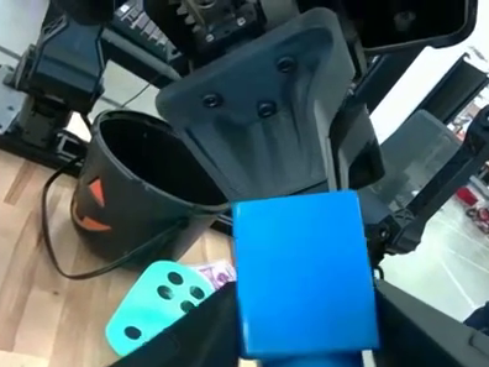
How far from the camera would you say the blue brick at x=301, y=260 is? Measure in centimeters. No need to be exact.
9 cm

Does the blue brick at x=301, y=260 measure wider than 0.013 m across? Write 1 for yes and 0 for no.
1

